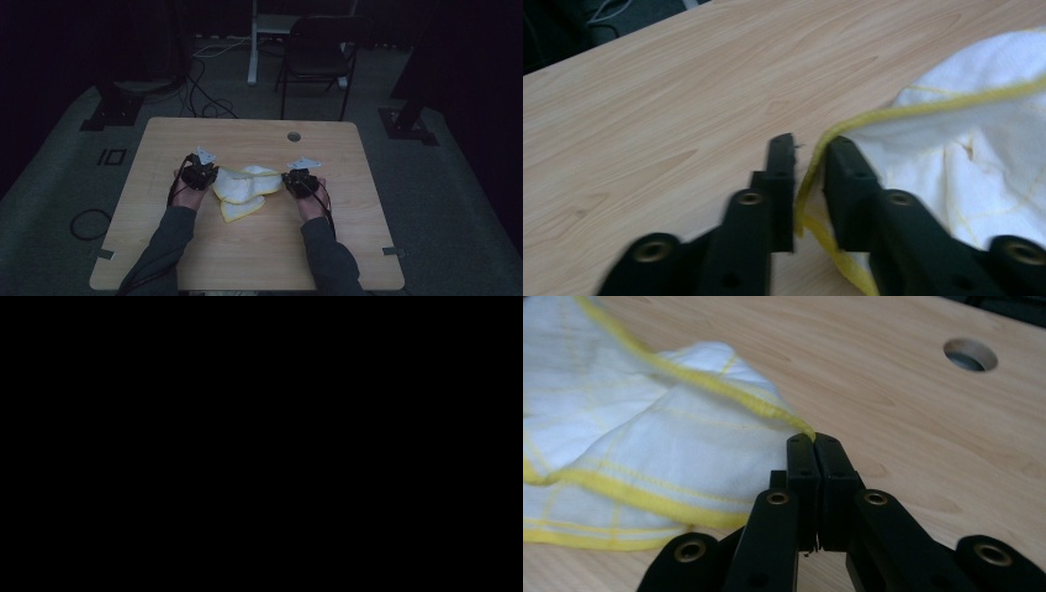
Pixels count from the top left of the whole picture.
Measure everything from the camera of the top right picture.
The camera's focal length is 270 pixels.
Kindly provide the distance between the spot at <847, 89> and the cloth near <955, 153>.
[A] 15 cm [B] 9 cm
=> [B]
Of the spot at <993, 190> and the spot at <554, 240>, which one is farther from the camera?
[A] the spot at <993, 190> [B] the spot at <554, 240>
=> [B]
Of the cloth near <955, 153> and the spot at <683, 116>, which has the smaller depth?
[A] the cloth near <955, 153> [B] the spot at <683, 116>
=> [A]
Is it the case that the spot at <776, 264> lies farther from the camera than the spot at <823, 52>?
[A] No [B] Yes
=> [A]
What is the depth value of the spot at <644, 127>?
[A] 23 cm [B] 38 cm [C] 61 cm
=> [A]
